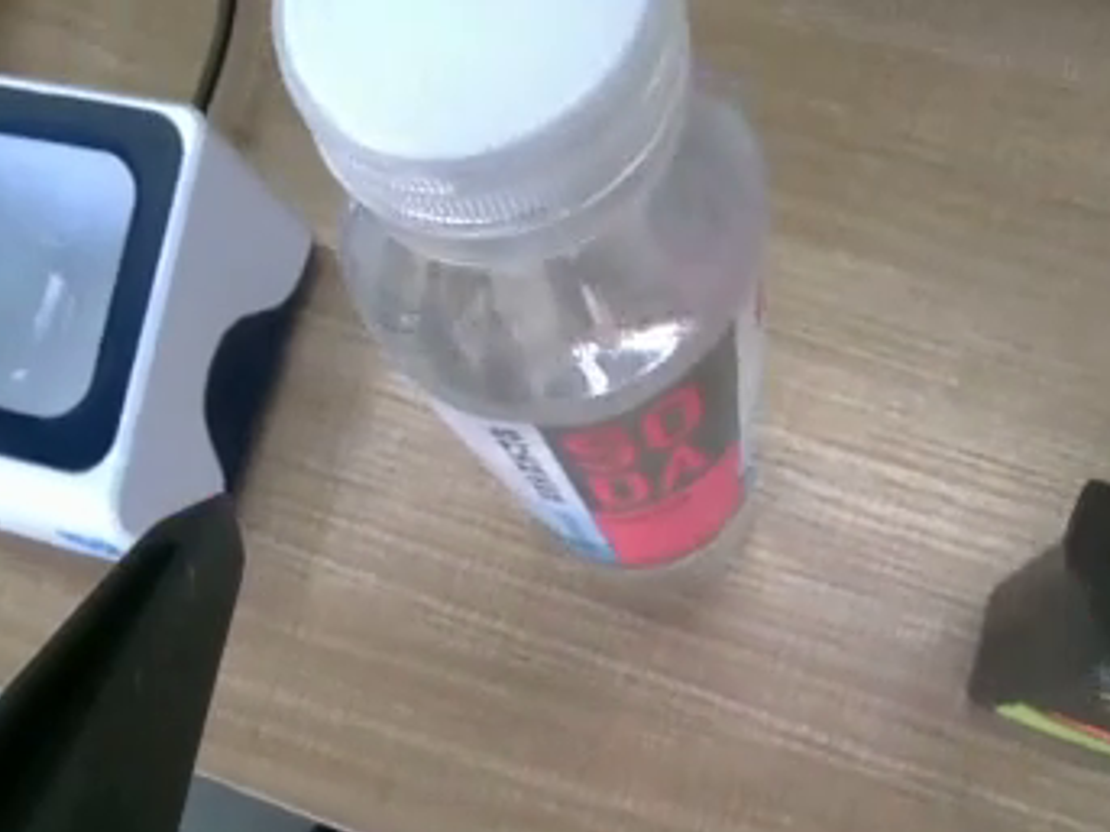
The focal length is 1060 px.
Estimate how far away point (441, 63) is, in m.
0.093
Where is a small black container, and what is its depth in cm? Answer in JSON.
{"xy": [1046, 645], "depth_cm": 20.7}
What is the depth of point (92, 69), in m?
0.345
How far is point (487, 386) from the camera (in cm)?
12.9
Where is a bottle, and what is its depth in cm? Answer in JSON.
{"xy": [538, 292], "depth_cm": 11.4}
